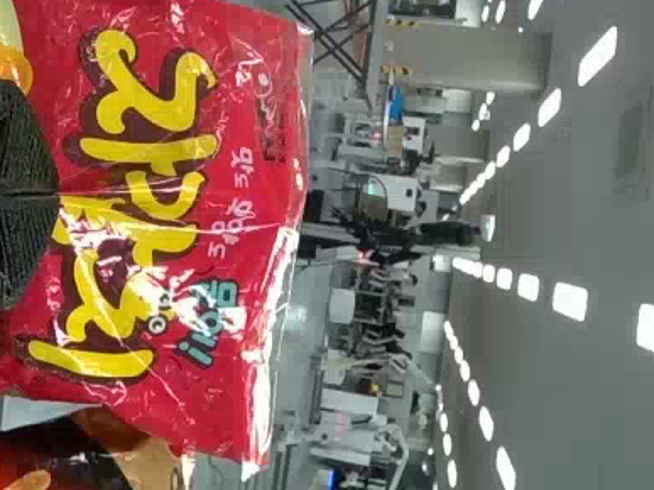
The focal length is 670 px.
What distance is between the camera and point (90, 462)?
22.4cm

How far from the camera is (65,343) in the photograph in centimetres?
17.9

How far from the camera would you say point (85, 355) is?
0.181 meters

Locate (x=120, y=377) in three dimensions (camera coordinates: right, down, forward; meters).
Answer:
(-0.057, 0.036, 0.183)

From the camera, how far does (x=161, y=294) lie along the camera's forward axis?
18.3 cm

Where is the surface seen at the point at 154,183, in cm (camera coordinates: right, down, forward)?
(-4.7, -1.7, 17.9)

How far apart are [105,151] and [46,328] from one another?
5.1cm

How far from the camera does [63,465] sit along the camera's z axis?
0.722 feet

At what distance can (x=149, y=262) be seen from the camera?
181 millimetres

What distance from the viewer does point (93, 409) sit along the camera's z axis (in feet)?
0.785

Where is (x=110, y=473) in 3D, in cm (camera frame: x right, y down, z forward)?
(-7.3, 7.7, 22.6)

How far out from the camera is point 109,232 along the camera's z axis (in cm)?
17.6

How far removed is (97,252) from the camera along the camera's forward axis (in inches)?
6.94
